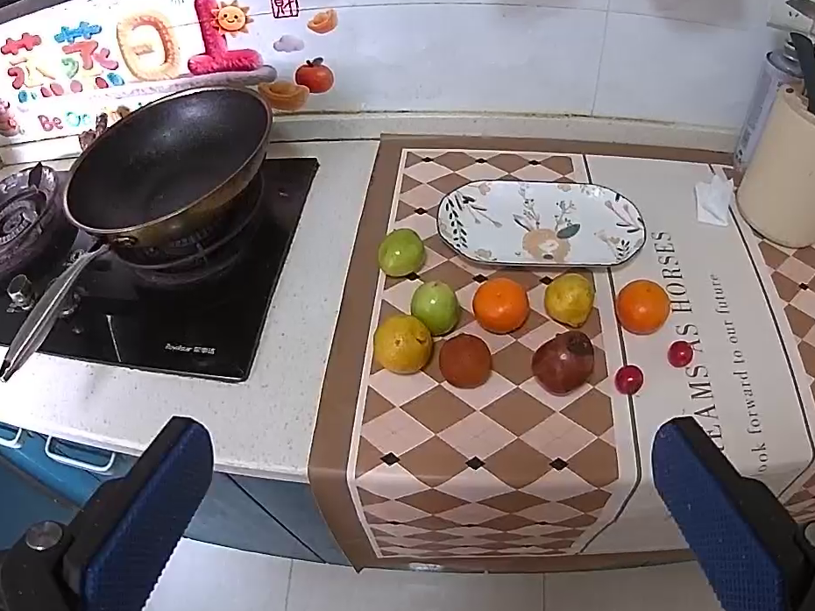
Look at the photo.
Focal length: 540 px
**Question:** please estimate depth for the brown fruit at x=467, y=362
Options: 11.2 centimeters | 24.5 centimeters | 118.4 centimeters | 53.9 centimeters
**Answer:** 53.9 centimeters

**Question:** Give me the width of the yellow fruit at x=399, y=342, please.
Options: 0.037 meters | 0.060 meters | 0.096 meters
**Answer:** 0.060 meters

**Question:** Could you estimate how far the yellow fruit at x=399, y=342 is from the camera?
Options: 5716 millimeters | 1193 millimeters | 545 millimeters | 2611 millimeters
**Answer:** 545 millimeters

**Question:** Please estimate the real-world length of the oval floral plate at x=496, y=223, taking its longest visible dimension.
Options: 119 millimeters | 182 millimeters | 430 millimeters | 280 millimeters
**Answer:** 280 millimeters

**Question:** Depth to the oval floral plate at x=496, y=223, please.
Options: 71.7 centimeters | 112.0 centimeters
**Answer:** 71.7 centimeters

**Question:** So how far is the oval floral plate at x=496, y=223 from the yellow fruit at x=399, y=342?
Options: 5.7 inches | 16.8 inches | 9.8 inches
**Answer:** 9.8 inches

